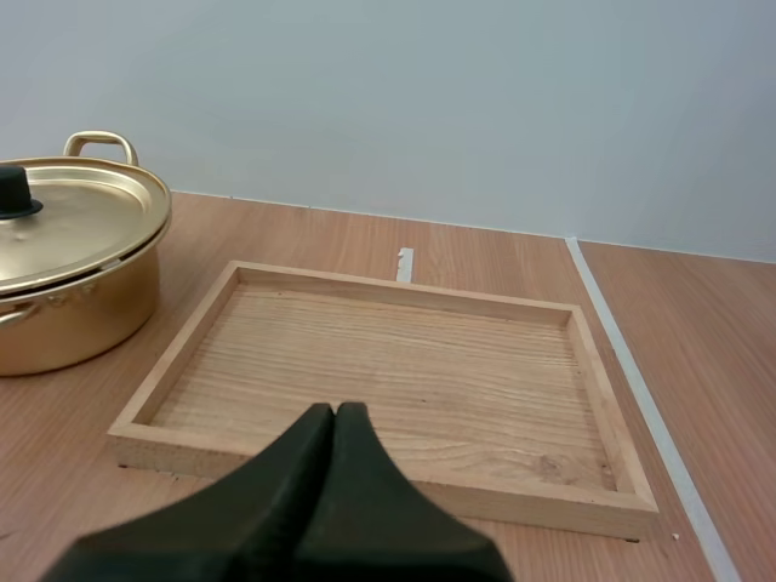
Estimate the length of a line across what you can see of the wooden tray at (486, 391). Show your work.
Real size ≈ 26.1 cm
Edge pixels: (157, 363), (625, 425)
Apparent size = √((625 - 157)² + (425 - 363)²) = 472 px
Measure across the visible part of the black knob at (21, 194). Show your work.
Real size ≈ 2.8 cm
Edge pixels: (21, 166), (21, 216)
Apparent size = 216 - 166 = 50 px
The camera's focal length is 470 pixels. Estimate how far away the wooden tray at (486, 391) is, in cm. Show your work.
Distance = focal length · real size / apparent size = 470 · 26.1 / 472 = 26.0 cm
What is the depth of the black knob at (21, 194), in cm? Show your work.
Distance = focal length · real size / apparent size = 470 · 2.8 / 50 = 26.3 cm
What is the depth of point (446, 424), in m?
0.263
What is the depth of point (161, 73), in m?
0.414
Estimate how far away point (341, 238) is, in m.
0.439
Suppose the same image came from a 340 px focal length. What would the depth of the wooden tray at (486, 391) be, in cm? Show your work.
Distance = focal length · real size / apparent size = 340 · 26.1 / 472 = 18.8 cm
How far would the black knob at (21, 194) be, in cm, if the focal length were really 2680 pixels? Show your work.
Distance = focal length · real size / apparent size = 2680 · 2.8 / 50 = 150.1 cm
